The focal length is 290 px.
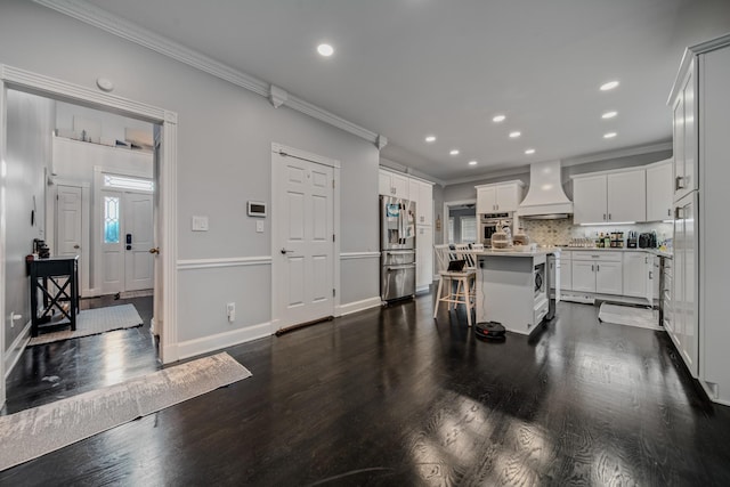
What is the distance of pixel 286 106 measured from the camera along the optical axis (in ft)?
11.2

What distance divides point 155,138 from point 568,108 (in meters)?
4.94

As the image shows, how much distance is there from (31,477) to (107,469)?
301 mm

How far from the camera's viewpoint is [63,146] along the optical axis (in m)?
5.36

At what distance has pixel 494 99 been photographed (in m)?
3.49

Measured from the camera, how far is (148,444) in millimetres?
1496

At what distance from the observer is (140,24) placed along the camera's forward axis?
2.27 m

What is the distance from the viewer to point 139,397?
1.93 metres

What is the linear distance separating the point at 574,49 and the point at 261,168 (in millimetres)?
3199

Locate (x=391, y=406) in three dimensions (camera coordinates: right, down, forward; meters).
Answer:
(0.17, 1.04, 1.82)

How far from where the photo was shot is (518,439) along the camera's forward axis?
1.51 m

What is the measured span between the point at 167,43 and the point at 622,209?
6.93 meters

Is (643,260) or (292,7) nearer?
(292,7)

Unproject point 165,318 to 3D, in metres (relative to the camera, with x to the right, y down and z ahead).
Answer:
(-1.73, 0.65, 2.47)

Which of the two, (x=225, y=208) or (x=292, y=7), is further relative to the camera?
(x=225, y=208)

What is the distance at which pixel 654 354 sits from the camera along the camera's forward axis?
2654 mm

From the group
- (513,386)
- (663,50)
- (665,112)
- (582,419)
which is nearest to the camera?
(582,419)

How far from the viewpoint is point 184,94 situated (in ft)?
8.54

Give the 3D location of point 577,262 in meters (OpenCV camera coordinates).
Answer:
(3.89, 0.35, 5.22)

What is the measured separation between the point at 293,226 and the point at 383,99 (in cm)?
191

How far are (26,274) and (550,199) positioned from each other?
8050 mm

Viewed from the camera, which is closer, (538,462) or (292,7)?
(538,462)

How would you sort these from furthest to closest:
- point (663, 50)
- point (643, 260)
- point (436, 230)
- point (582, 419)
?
1. point (436, 230)
2. point (643, 260)
3. point (663, 50)
4. point (582, 419)
